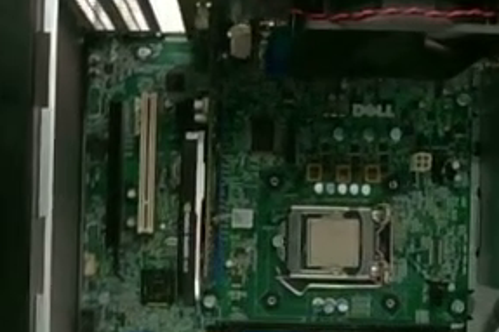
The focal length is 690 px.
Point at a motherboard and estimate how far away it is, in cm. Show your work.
Position in the image: (261, 200)
Edges: (83, 227), (471, 242)
Apparent size = sqrt((471 - 83)^2 + (242 - 227)^2) = 388 px
Physical size ≈ 24.5 cm
Distance from the camera = focal length * physical size / apparent size = 690 * 24.5 / 388 = 43.6 cm
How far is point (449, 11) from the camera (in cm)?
29.2
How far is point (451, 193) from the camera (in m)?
0.437
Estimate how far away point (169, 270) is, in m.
0.432
